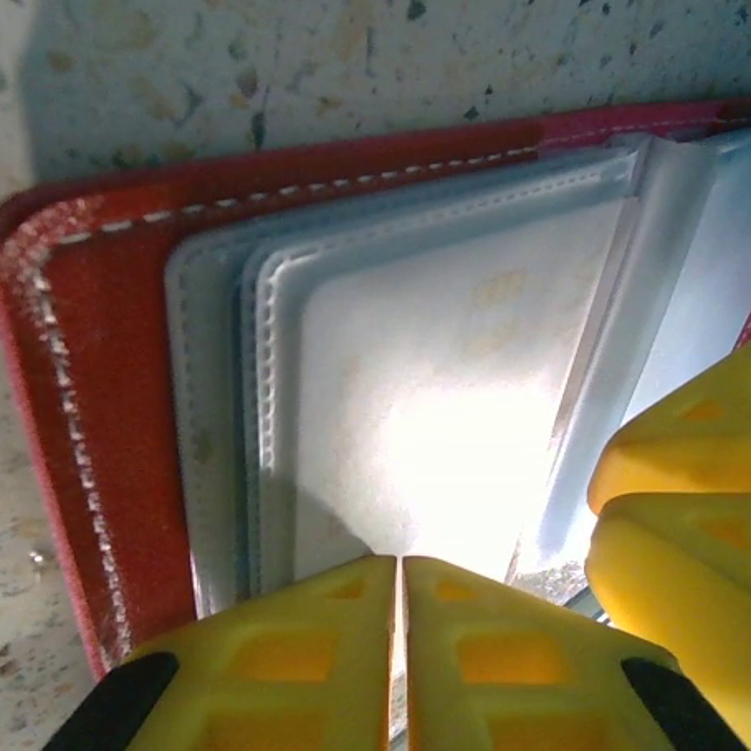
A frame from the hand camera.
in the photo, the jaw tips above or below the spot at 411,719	Above.
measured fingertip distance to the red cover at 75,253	6.6 centimetres.
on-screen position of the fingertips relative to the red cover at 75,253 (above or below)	Below.
